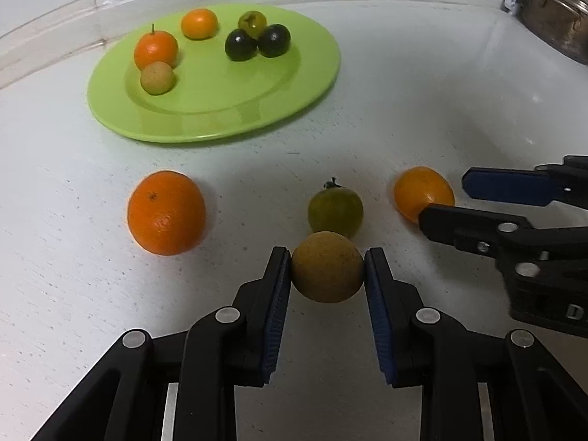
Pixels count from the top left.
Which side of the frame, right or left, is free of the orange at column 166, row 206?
Right.
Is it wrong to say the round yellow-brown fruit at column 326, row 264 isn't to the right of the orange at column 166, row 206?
Yes.
